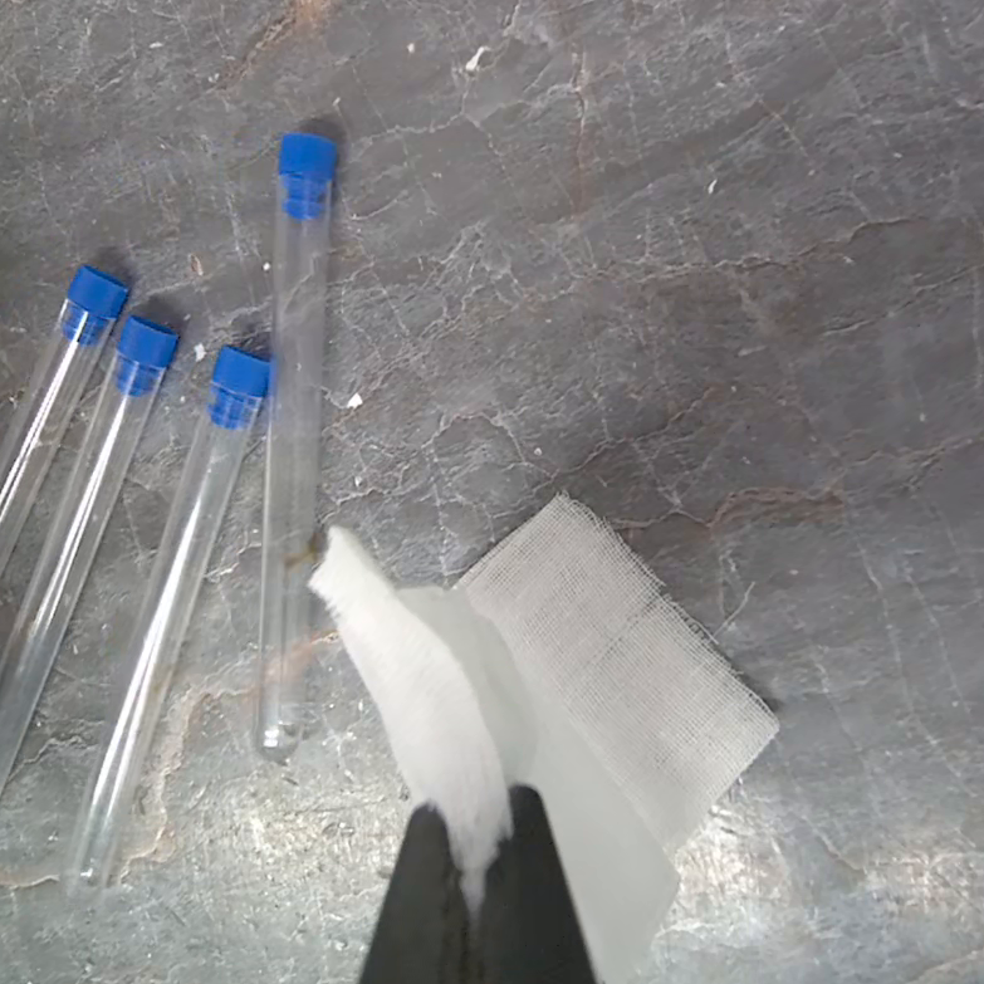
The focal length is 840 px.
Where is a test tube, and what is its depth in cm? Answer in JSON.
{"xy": [244, 372], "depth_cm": 24.3}
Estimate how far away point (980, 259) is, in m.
0.196
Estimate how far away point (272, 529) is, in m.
0.246
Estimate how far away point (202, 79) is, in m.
0.261
